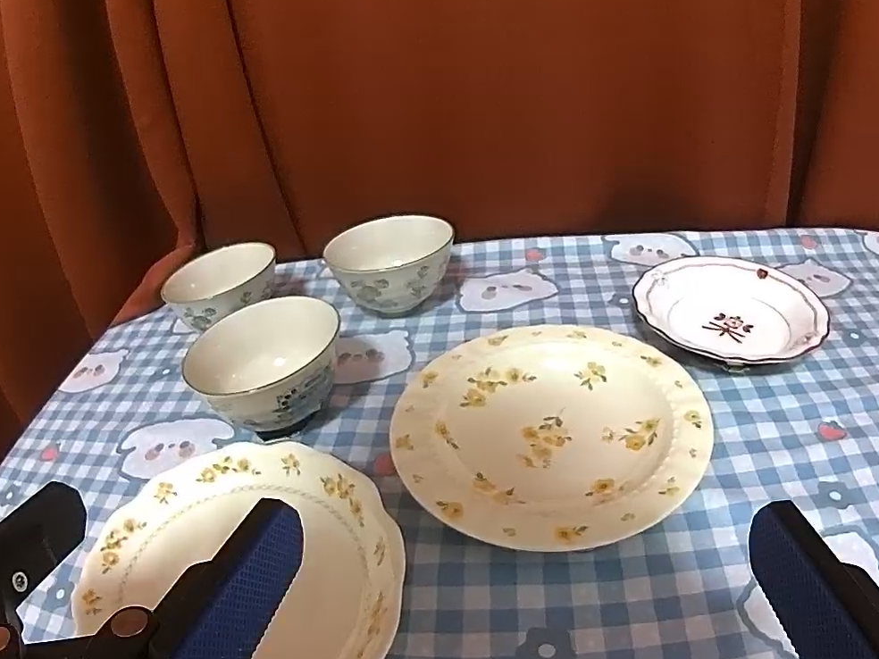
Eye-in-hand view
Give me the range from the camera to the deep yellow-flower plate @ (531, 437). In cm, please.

37.8 cm

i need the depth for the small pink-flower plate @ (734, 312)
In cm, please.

49.6 cm

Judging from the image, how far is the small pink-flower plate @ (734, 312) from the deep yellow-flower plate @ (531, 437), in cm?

24.9 cm

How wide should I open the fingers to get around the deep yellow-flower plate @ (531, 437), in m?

0.204 m

